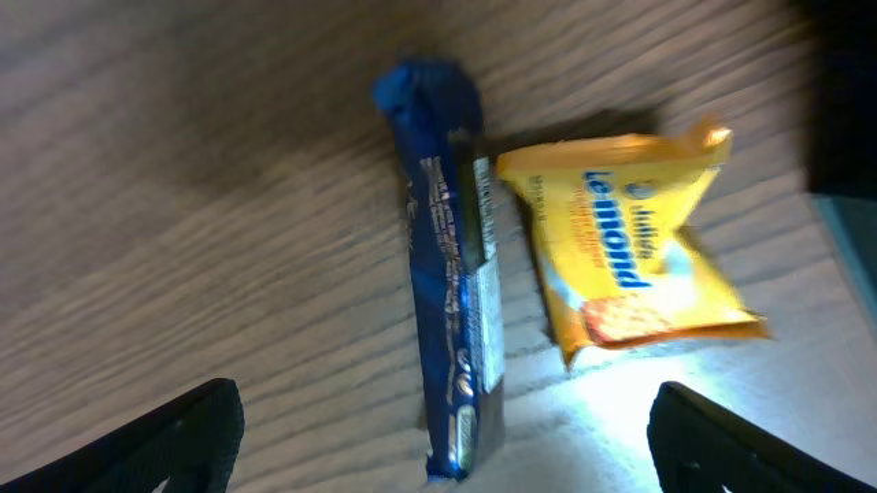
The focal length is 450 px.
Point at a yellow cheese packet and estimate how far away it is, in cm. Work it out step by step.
Position in the image: (637, 288)
Opposite edges: (612, 137), (648, 341)
Apparent size = √((648 − 612)² + (341 − 137)²) = 207 px
Actual size ≈ 6.4 cm
Depth = focal length × actual size / apparent size = 450 × 6.4 / 207 = 13.9 cm
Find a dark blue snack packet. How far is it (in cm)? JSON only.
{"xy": [428, 97], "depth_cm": 12.4}
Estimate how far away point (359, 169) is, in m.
0.156
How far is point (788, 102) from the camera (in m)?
0.144
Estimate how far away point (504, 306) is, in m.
0.166
